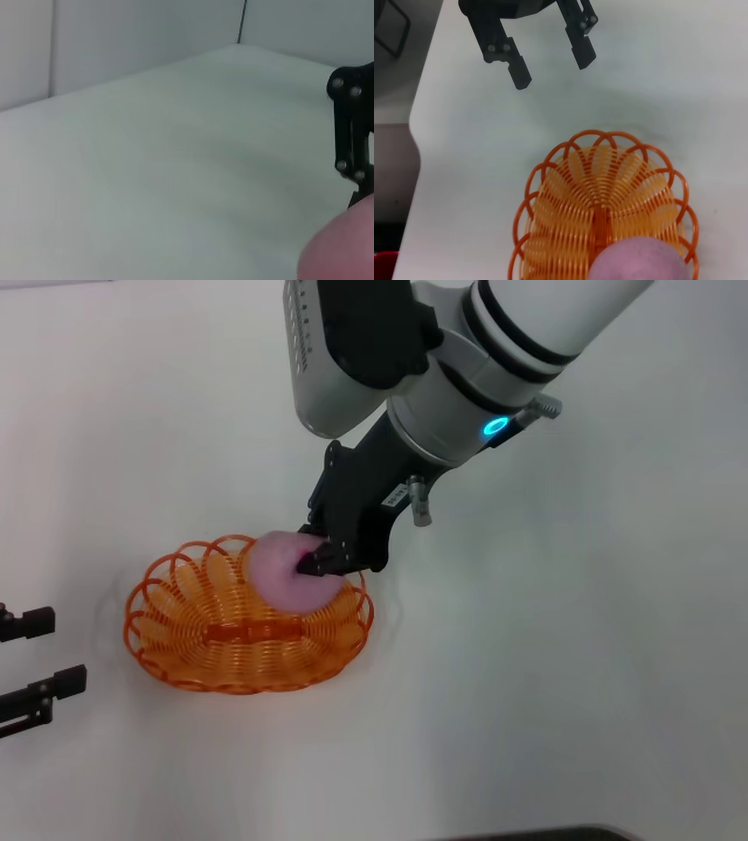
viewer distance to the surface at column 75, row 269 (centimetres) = 40.5
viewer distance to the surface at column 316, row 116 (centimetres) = 71.6
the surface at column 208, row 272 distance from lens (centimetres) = 41.7
